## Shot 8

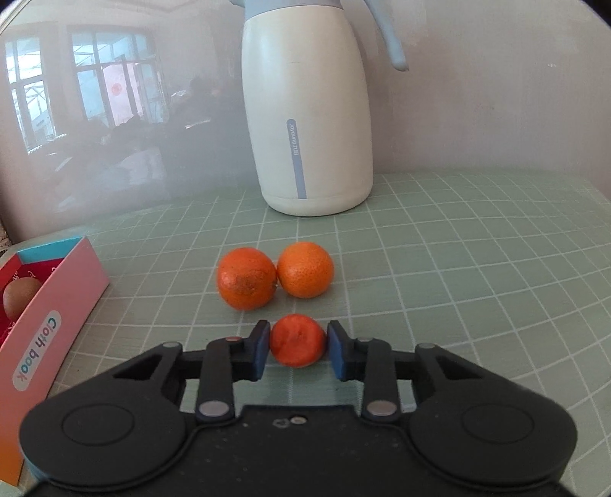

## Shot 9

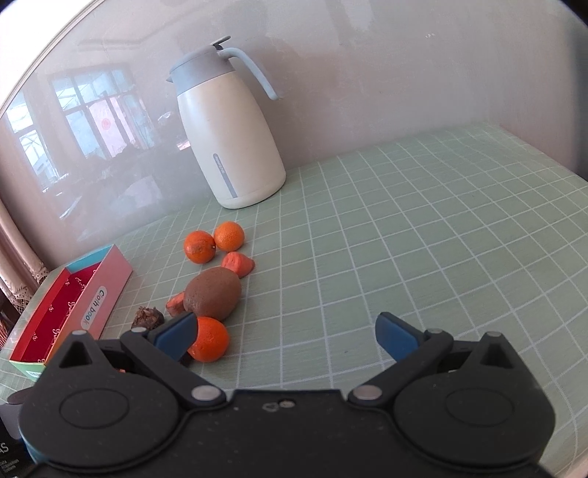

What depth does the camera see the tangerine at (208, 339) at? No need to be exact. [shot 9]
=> 8 inches
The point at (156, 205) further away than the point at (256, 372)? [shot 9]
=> yep
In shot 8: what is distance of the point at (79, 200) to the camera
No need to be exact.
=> 16 inches
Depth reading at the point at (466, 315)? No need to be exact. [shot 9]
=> 7 inches
